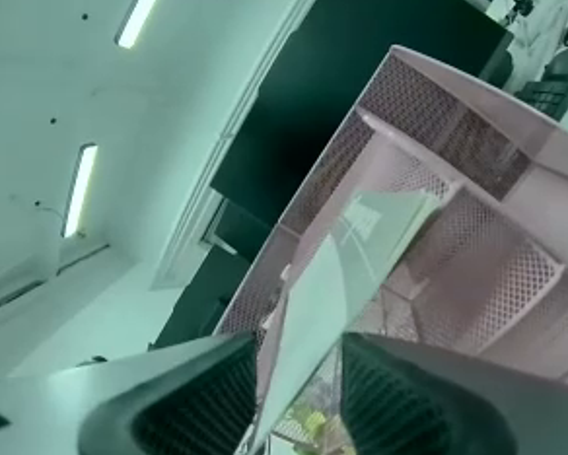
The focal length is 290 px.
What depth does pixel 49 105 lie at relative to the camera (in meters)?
2.086

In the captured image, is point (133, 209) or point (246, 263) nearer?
point (246, 263)

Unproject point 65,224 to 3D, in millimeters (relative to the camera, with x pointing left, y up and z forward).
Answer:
(2176, -31, 2603)

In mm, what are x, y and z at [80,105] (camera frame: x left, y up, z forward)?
(1971, 1096, 2372)

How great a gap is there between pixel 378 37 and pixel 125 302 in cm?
417.0

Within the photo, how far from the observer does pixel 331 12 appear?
38.5 cm

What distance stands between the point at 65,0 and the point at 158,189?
2355mm

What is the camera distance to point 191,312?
113.9cm

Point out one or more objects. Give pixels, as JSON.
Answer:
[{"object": "notebook", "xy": [341, 259]}, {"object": "organizer", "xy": [557, 244]}]

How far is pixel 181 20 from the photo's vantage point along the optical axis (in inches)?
99.70

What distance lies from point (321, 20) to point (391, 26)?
0.369 ft

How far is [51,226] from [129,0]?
257.2 centimetres

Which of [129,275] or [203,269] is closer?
[203,269]

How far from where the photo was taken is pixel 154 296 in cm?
397.9

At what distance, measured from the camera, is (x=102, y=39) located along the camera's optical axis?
2077 millimetres

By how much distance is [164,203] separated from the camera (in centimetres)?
366.1

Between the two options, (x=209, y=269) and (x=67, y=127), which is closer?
(x=209, y=269)

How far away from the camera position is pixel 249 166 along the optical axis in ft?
1.668
